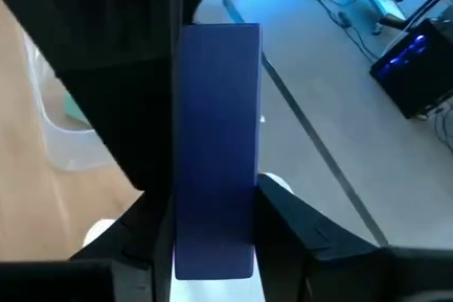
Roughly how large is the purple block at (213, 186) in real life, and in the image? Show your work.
True size ~ 7.3 cm
Opposite edges: (211, 278), (218, 25)
Size in the image = sqrt((218 - 211)**2 + (278 - 25)**2) = 253 px
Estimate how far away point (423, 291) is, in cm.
3.6
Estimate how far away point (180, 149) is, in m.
0.092
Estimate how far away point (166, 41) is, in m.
0.078
